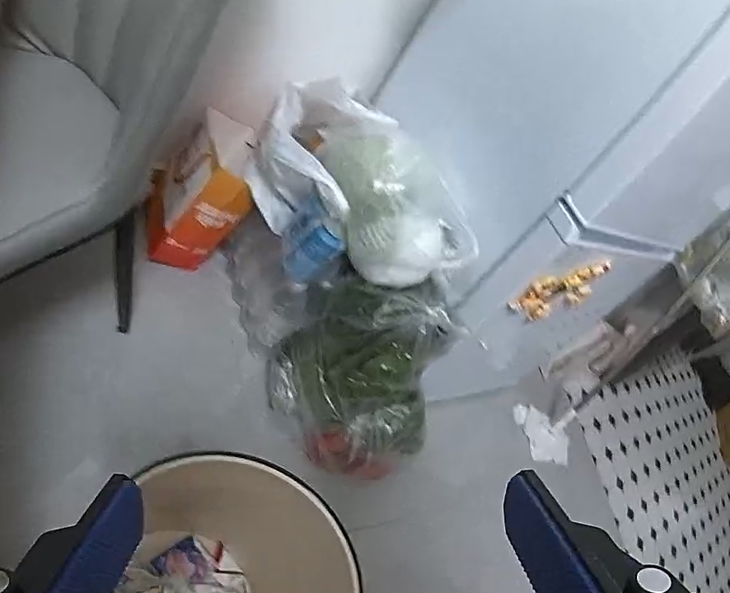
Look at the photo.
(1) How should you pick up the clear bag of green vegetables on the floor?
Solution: Gently, without squeezing the contents.
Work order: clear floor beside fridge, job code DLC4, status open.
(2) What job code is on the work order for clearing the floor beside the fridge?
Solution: DLC4
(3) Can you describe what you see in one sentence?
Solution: Plastic bags of vegetables and an orange box sit on a grey floor beside a fridge, with a chair to one side and an open bin in front.
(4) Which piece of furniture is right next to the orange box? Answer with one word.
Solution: Chair
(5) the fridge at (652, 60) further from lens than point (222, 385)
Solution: no
